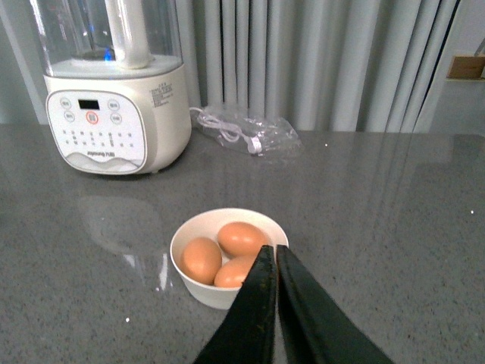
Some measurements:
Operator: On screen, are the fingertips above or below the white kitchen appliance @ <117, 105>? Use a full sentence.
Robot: In the photo, the fingertips are below the white kitchen appliance @ <117, 105>.
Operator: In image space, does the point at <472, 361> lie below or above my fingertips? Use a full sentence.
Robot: In the shot, the point at <472, 361> is below the fingertips.
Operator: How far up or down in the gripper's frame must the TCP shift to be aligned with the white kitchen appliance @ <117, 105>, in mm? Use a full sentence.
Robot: The up/down offset of the white kitchen appliance @ <117, 105> from the tool axis, in the end effector's frame, is 44mm down.
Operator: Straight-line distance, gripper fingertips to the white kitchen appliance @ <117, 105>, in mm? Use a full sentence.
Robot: The distance from the fingertips to the white kitchen appliance @ <117, 105> is 394mm.
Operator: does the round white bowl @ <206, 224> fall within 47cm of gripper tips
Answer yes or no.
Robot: Yes.
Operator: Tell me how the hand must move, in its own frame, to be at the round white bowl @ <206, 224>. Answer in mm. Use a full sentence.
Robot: The fingertips will meet the round white bowl @ <206, 224> after a gripper-frame move of 50mm left, 139mm down and 199mm forward.
